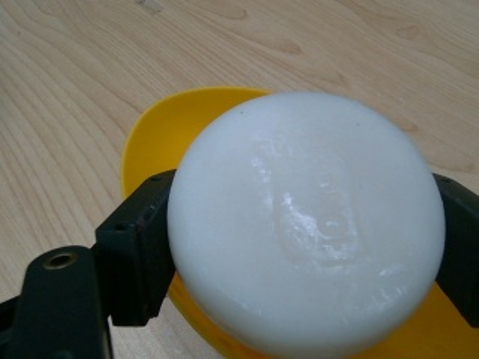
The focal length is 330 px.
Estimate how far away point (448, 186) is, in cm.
8.6
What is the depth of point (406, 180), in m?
0.076
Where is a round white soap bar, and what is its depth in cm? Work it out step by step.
Location: (306, 210)
Opposite edges: (168, 225), (443, 225)
Size in pixels = 443 - 168 = 275 px
True size ≈ 6.4 cm
Depth = focal length × true size / size in pixels = 330 × 6.4 / 275 = 7.7 cm
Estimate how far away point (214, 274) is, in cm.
6.8
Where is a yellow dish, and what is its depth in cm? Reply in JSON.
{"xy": [169, 138], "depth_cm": 10.8}
